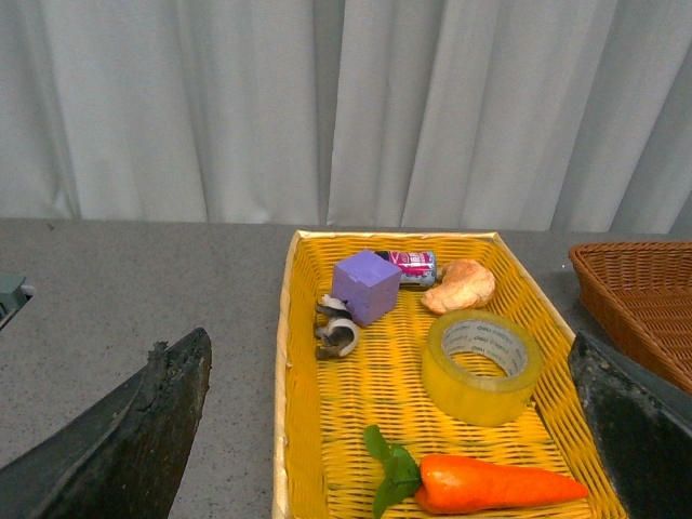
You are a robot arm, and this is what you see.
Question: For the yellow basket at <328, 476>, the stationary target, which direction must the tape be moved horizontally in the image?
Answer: left

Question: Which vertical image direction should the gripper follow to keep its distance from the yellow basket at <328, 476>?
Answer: up

